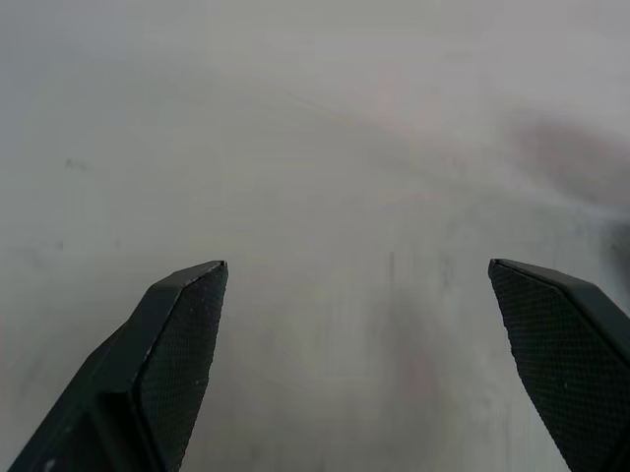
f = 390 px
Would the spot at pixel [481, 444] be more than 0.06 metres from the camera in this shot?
Yes
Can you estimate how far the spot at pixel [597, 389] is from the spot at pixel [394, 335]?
Roughly 0.066 metres
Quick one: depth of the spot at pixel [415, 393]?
Roughly 0.115 metres
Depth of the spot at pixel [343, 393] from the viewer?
Roughly 0.113 metres
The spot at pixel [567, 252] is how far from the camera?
Roughly 0.164 metres
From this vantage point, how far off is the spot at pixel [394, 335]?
Roughly 0.127 metres
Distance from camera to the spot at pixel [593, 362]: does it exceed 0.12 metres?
No
